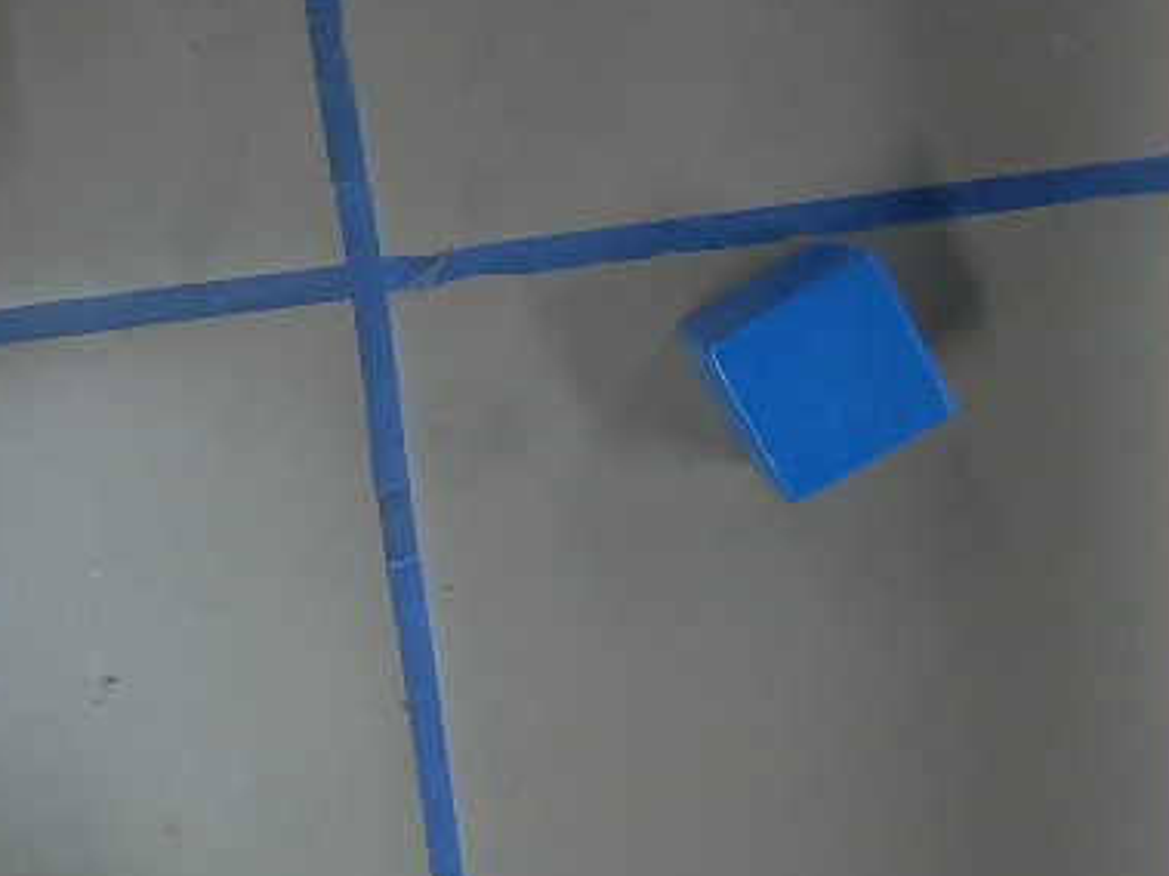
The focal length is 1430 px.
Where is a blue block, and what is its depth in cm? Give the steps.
Position in the image: (812, 359)
Edge pixels: (728, 417), (908, 316)
Size in the image = √((908 - 728)² + (417 - 316)²) = 206 px
Physical size ≈ 5.1 cm
Distance = focal length · physical size / size in the image = 1430 · 5.1 / 206 = 35.4 cm
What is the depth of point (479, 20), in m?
0.391
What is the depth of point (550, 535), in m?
0.428
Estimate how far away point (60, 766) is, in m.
0.442
